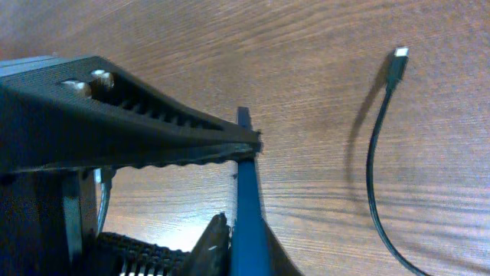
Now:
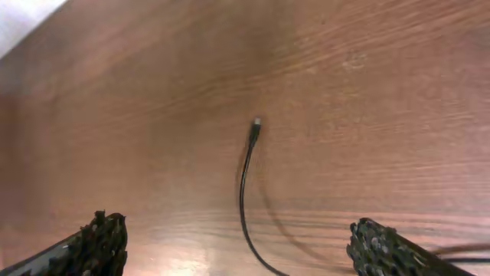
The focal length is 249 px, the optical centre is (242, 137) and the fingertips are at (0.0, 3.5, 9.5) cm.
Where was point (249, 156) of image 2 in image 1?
[387, 103]
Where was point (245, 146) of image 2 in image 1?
[373, 90]
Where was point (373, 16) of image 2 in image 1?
out of view
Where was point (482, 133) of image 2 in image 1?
out of view
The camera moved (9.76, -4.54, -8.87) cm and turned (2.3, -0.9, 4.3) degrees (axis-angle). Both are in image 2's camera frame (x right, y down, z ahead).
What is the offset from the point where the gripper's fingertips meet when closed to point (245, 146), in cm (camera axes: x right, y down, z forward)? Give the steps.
Same point in image 1: (373, 90)
Lens distortion: small
With the camera's turn undone = (373, 90) rotated by (-2.3, 0.9, -4.3) degrees = (373, 90)
Shift in x = 373 - 245 = 128 px
Pixels from centre = 373 - 242 = 131 px
Depth = (focal length × move right - pixels from centre × move ahead) / shift = (249 × 9.76 - 131 × (-8.87)) / 128 = (2430.24 - (-1161.97)) / 128 = 3592.21 / 128 = 28.1 cm
Right of the camera = (x - centre x) × depth / focal length = (245 - 242) × 28.1 / 249 = 0.3 cm
Down from the camera = (y - centre y) × depth / focal length = (146 - 137) × 28.1 / 249 = 1.0 cm
Offset = (right, down, depth) - fingertips = (0.3, 1.0, 28.1) - (0.0, 3.5, 9.5) = (0.3, -2.5, 18.6) cm
Between the fingers? no
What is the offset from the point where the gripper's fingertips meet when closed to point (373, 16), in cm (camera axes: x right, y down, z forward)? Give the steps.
Same point in image 1: out of view, so can't triangulate
Depth ≈ 21.1 cm
Right of the camera = (x - centre x) × depth / focal length = (373 - 242) × 21.1 / 249 = 11.1 cm
Down from the camera = (y - centre y) × depth / focal length = (16 - 137) × 21.1 / 249 = -10.3 cm
Offset = (right, down, depth) - fingertips = (11.1, -10.3, 21.1) - (0.0, 3.5, 9.5) = (11.1, -13.8, 11.6) cm
Between the fingers? no
